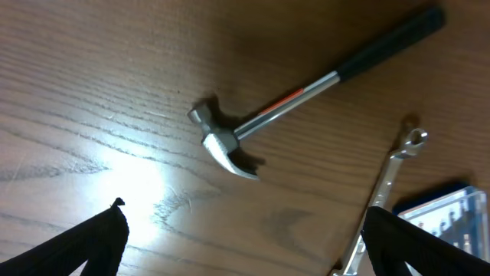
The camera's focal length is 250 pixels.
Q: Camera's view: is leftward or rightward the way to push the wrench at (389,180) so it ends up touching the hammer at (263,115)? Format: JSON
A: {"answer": "leftward"}
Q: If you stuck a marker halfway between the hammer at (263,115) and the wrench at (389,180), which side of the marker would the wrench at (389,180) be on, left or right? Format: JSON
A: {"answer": "right"}
